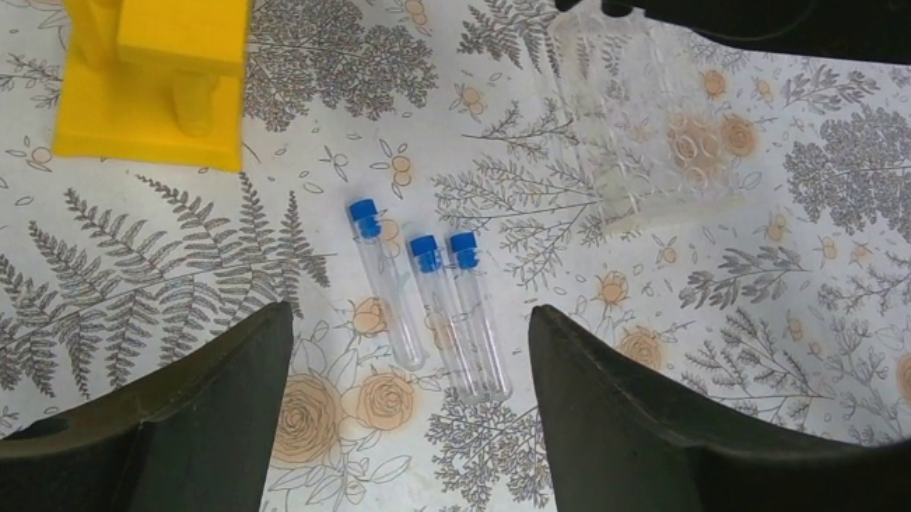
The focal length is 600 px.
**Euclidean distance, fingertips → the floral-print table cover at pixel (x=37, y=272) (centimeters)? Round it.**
The straight-line distance between the gripper tips and the floral-print table cover at pixel (x=37, y=272) is 18 cm.

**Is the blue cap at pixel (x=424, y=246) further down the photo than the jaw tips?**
No.

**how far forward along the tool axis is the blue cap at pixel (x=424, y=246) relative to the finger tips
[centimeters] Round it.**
Looking down the gripper's axis, the fingertips are behind the blue cap at pixel (x=424, y=246) by 11 cm.

